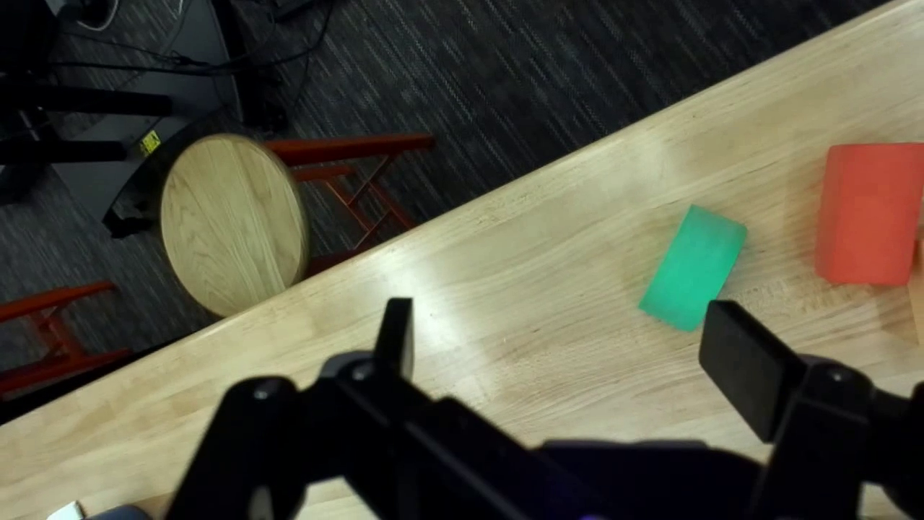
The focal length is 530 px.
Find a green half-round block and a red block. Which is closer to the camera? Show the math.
Green half-round block: at (693, 267), depth ≈ 32.3 cm
Red block: at (869, 213), depth ≈ 28.5 cm
Depths: 28.5 < 32.3
Answer: red block
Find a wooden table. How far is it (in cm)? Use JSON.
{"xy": [506, 237], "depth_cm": 40.4}
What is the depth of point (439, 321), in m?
0.440
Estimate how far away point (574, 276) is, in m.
0.391
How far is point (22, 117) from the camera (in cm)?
172.3
